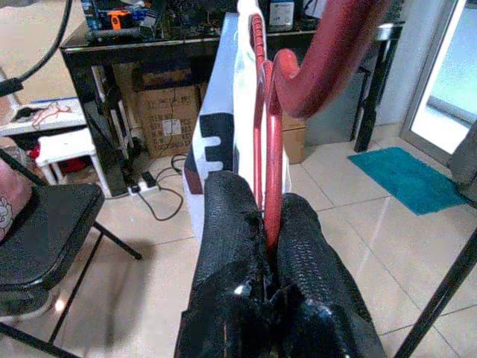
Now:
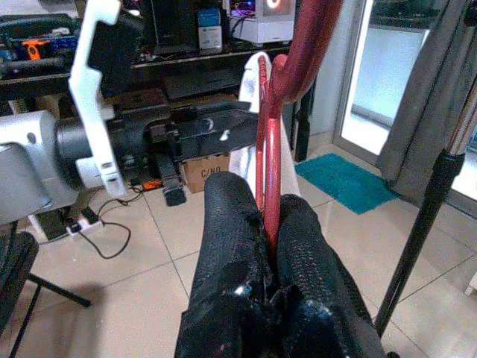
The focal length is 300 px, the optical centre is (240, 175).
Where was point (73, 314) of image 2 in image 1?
[127, 264]
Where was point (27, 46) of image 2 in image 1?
[111, 17]
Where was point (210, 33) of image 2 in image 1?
[282, 9]
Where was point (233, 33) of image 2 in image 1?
[306, 10]
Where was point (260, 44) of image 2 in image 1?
hidden
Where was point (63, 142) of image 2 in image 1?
moved
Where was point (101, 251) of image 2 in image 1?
[155, 213]
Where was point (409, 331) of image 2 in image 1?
[458, 345]
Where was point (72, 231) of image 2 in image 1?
[132, 191]
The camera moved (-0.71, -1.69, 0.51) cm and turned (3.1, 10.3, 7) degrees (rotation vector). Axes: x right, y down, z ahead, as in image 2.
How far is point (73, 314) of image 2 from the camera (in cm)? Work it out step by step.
Same point in image 1: (127, 264)
Lens distortion: small
With the camera's turn undone = (127, 264) rotated by (-3.1, -10.3, -7) degrees = (72, 309)
Disparity in y = 309 - 314 = -5 px, too small to triangulate
Estimated depth ≈ 99.3 cm
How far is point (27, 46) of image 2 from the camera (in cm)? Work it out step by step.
Same point in image 1: (111, 17)
Lens distortion: small
With the camera's turn undone = (111, 17) rotated by (-3.1, -10.3, -7) degrees = (26, 43)
Disparity in y = 43 - 46 = -3 px, too small to triangulate
Estimated depth ≈ 105.3 cm
